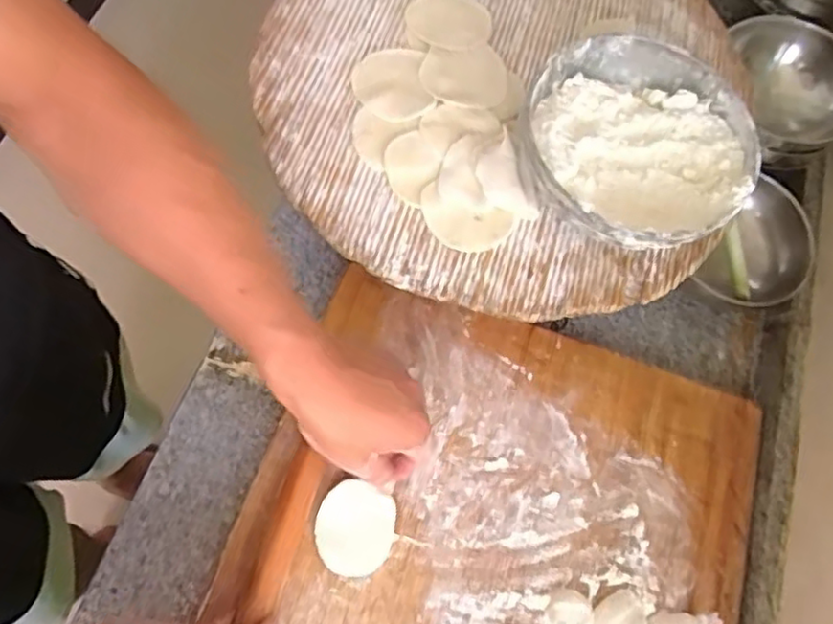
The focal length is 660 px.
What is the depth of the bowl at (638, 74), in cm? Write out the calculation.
Edges: (516, 141), (759, 141)
Physical size ≈ 18.5 cm
Apparent size = 759 - 516 = 243 px
Distance = focal length · physical size / apparent size = 660 · 18.5 / 243 = 50.2 cm
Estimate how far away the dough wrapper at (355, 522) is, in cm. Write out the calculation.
Edges: (354, 478), (354, 579)
Physical size ≈ 7.6 cm
Apparent size = 579 - 478 = 101 px
Distance = focal length · physical size / apparent size = 660 · 7.6 / 101 = 49.7 cm
